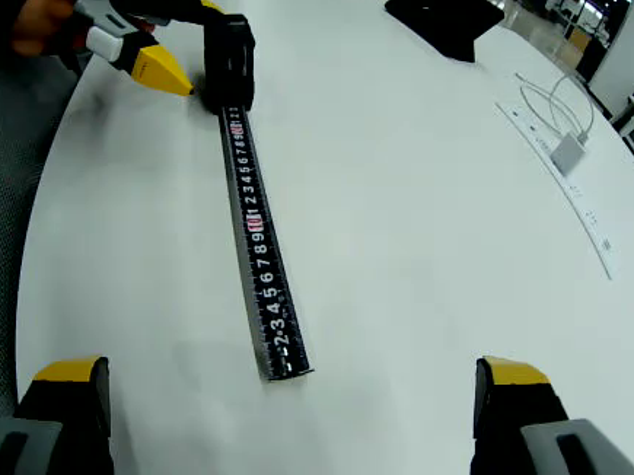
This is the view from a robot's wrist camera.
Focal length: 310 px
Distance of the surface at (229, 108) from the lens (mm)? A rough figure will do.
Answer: About 259 mm from the camera.
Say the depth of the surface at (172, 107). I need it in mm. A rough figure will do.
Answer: That's 268 mm.
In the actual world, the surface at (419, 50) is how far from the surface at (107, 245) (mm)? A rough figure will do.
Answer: Approximately 507 mm.
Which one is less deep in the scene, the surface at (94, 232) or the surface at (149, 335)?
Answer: The surface at (149, 335) is closer.
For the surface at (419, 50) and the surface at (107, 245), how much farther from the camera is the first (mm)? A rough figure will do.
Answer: Roughly 235 mm.
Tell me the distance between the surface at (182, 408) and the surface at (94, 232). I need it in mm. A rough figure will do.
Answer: That's roughly 144 mm.
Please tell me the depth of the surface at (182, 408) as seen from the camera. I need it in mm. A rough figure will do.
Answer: Maybe 148 mm.
